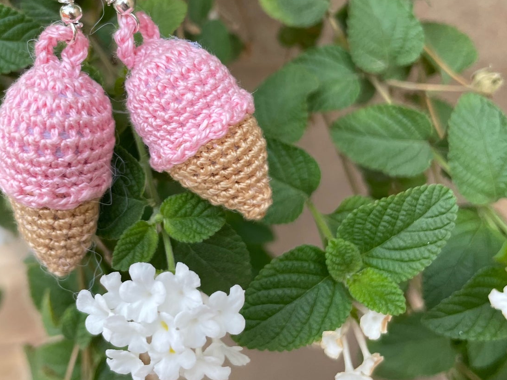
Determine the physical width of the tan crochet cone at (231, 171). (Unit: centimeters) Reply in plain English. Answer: Measured across, the tan crochet cone at (231, 171) comes to 1.6 cm.
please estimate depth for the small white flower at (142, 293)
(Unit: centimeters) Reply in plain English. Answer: Looking through the camera, the small white flower at (142, 293) is about 13.4 cm away.
